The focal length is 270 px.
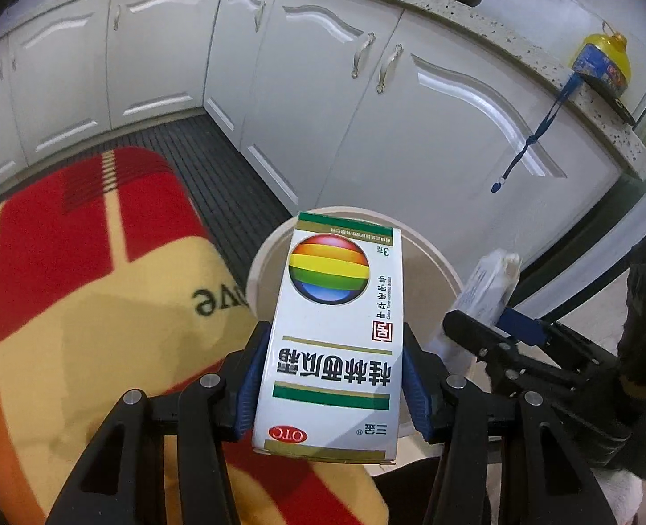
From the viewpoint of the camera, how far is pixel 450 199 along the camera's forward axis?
1.420 feet

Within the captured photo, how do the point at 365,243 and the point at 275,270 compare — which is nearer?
the point at 365,243

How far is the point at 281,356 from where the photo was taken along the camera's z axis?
0.092 m

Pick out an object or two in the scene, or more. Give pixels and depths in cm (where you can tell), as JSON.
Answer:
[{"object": "rainbow-ball medicine box", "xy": [336, 329], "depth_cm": 9.9}, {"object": "blanket", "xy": [68, 285]}, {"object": "cream trash bin", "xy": [264, 267], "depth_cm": 26.3}]

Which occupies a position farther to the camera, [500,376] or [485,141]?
[485,141]

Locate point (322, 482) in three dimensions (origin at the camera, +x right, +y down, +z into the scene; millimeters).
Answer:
(-1, 116, 110)

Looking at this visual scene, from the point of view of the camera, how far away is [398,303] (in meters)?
0.108

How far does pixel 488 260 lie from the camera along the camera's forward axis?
0.530 feet

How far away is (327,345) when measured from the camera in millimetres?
96

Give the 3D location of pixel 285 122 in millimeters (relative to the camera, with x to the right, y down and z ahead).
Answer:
(-106, -390, 693)

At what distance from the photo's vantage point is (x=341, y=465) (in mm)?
121

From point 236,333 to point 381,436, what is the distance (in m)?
0.099

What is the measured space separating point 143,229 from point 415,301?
0.352 m

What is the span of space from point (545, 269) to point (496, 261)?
0.969 feet

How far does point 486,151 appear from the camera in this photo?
0.345 metres

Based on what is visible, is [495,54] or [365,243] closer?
[365,243]

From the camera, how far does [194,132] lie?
3.403 feet

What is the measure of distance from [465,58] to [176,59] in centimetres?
111.8
